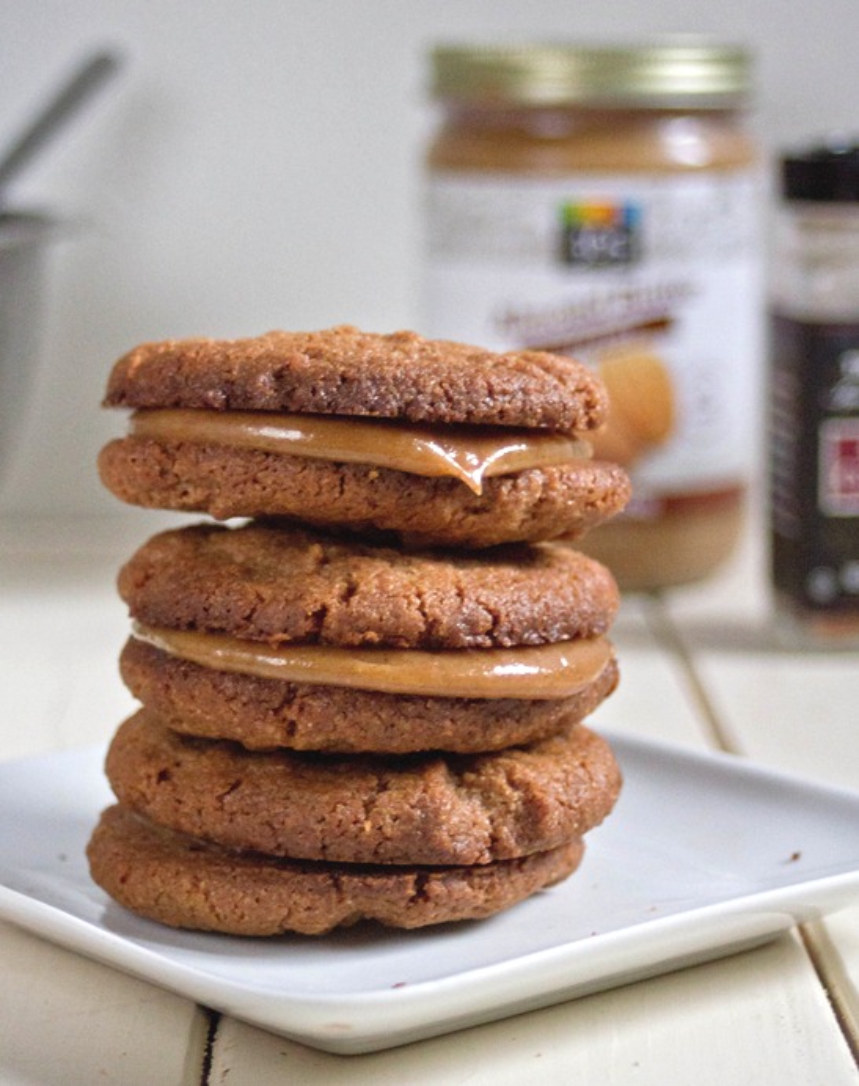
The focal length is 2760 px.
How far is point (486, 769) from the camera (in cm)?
36.8
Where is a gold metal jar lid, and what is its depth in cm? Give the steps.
Location: (592, 74)
Endpoints: (432, 74), (749, 74)
Size in the image = 749 − 432 = 317 px
Actual size ≈ 6.5 cm
Distance = focal length × actual size / size in the image = 2760 × 6.5 / 317 = 56.6 cm
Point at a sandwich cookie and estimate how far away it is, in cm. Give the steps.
Location: (363, 436)
Endpoints: (109, 403), (627, 478)
Size in the image = √((627 − 109)² + (478 − 403)²) = 523 px
Actual size ≈ 6.8 cm
Distance = focal length × actual size / size in the image = 2760 × 6.8 / 523 = 35.9 cm
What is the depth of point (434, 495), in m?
0.36
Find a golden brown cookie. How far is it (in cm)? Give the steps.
Location: (365, 796)
Endpoints: (110, 781), (610, 805)
Size in the image = √((610 − 110)² + (805 − 781)²) = 501 px
Actual size ≈ 6.6 cm
Distance = focal length × actual size / size in the image = 2760 × 6.6 / 501 = 36.4 cm
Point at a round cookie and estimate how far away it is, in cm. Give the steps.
Location: (368, 494)
Endpoints: (99, 470), (622, 508)
Size in the image = √((622 − 99)² + (508 − 470)²) = 524 px
Actual size ≈ 6.9 cm
Distance = focal length × actual size / size in the image = 2760 × 6.9 / 524 = 36.3 cm
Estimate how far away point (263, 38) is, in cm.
66.3
